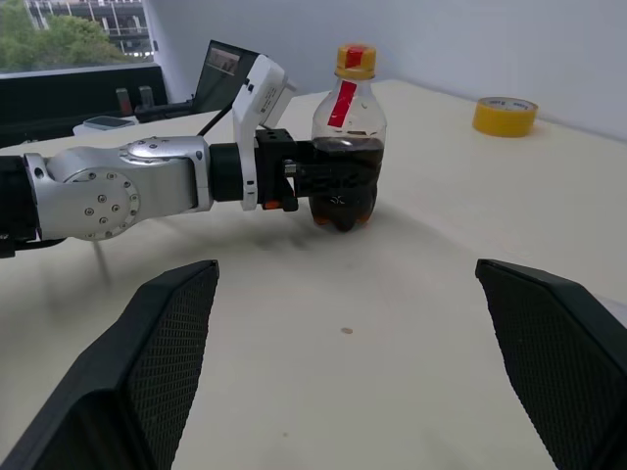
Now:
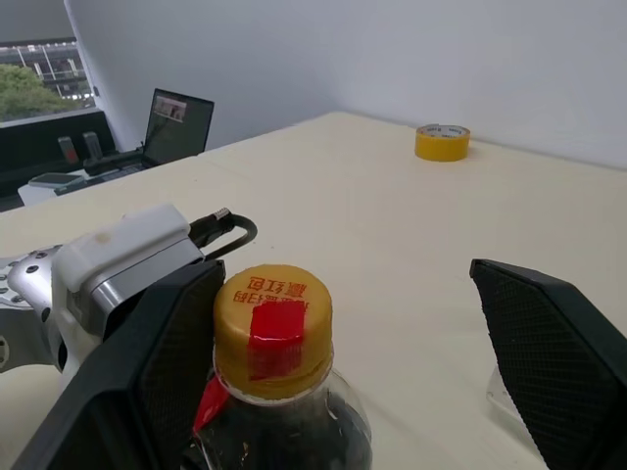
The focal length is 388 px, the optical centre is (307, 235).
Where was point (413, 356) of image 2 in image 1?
[447, 317]
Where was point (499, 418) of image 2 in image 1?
hidden
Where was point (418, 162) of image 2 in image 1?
[476, 135]
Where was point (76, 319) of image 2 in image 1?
moved
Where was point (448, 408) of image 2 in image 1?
[479, 373]
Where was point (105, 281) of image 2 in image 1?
moved
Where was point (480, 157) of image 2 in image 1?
[545, 135]
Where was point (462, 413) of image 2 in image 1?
[495, 380]
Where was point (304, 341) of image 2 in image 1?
moved
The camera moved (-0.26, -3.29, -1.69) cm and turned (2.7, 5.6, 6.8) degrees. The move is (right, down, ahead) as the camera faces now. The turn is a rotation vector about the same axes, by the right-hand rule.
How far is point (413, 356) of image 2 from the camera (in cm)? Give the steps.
Match in image 1: (447, 317)
Lens distortion: small
With the camera's turn undone = (447, 317) rotated by (-2.7, -5.6, -6.8) degrees = (416, 319)
Disparity in y = 319 − 356 = -37 px
Pixels from centre = 319 − 235 = 84 px
Depth = (focal length × move down − pixels from centre × move ahead) / disparity = (388 × (-3.29) − 84 × (-1.69)) / (-37) = (-1276.52 − (-141.96)) / (-37) = -1134.56 / (-37) = 30.7 cm
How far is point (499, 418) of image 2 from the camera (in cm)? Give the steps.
Match in image 1: hidden, so can't triangulate
Depth by eye ≈ 25.2 cm
